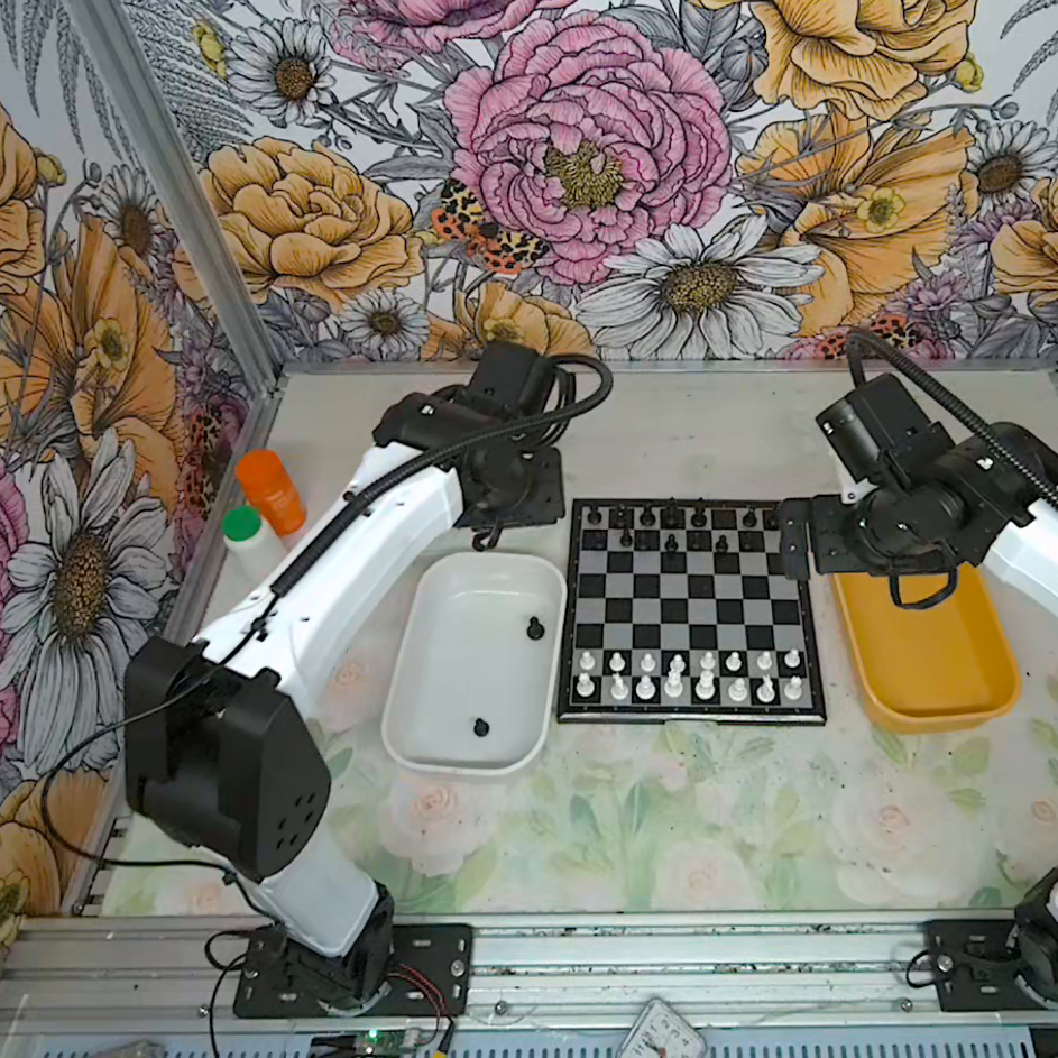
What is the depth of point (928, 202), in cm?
108.6
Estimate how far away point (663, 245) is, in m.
1.131
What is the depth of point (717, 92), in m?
0.979
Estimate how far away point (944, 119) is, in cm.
100.6
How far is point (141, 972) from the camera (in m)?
0.762
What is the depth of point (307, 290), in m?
1.186
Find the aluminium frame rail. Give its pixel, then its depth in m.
(125, 975), 0.763 m
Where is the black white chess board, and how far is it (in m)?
(671, 610), 0.981 m
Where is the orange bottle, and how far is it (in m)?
(267, 479), 0.994 m
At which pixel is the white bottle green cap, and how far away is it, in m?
(250, 549), 0.950 m
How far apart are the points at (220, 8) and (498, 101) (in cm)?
30.0
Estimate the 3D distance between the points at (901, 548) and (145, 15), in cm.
93.5
